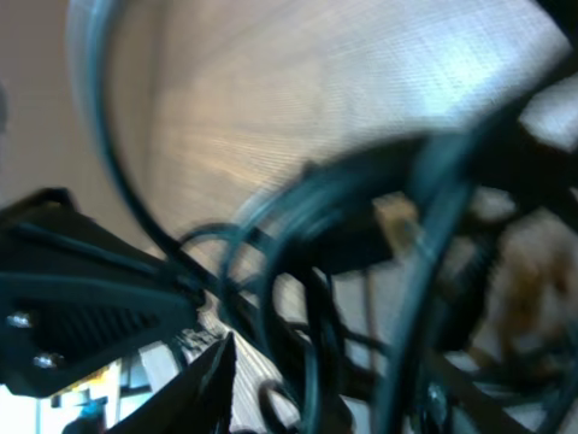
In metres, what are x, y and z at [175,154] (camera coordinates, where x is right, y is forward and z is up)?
(-0.169, 0.604, 0.093)

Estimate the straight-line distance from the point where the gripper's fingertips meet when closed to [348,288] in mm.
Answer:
133

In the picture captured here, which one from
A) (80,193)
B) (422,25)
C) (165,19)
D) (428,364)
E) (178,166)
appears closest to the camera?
(428,364)

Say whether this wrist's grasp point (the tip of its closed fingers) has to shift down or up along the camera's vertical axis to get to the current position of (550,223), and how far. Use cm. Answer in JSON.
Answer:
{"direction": "up", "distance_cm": 3.2}

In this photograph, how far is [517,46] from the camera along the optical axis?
141 mm

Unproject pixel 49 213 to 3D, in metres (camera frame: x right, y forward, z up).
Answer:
(-0.098, 0.170, 0.001)

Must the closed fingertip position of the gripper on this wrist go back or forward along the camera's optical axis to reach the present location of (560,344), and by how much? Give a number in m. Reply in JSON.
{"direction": "forward", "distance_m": 0.029}

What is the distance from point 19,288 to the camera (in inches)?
5.60

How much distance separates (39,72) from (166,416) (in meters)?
0.803

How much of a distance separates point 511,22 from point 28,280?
0.201 m

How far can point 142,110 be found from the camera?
31.04 inches

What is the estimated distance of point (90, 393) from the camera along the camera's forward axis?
6.751ft

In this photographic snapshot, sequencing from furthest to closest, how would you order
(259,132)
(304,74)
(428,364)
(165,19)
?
(165,19), (259,132), (304,74), (428,364)

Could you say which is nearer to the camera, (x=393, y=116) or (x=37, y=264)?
(x=37, y=264)

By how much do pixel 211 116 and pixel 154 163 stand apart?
31.8 centimetres

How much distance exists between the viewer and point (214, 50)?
462 millimetres

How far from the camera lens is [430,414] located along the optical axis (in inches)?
2.97

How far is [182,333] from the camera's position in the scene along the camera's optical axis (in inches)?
5.98

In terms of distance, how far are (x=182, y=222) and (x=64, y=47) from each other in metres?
0.412

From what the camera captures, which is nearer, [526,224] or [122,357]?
[526,224]

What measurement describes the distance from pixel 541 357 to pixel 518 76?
10.3cm

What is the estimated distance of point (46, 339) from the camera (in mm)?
154

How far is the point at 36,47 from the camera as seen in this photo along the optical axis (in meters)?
0.688

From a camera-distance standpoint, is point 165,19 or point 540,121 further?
point 165,19

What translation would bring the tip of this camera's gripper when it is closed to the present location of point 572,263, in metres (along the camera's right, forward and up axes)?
(0.086, 0.027, 0.019)

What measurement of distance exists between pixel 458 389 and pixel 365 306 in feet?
0.488

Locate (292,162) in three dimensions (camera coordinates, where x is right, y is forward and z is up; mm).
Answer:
(3, 290, 41)
